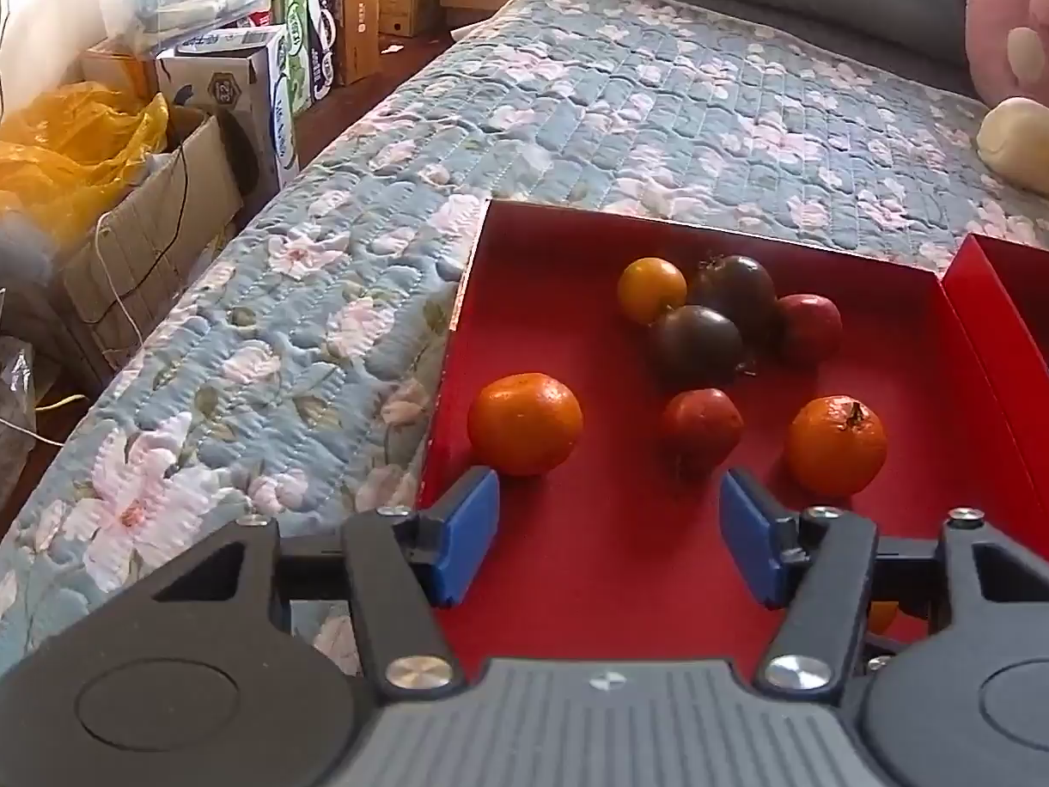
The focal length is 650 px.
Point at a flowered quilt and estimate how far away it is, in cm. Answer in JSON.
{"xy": [283, 391], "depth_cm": 22.5}
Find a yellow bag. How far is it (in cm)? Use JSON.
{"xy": [87, 123], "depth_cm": 70.4}
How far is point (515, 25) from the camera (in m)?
0.517
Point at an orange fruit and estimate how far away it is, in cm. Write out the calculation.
Pixel: (526, 417)
Opposite edges: (467, 424), (582, 424)
Size in pixels = 582 - 467 = 115 px
Physical size ≈ 3.9 cm
Depth = focal length · physical size / size in pixels = 650 · 3.9 / 115 = 22.0 cm
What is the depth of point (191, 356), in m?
0.229
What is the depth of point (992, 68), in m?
0.584
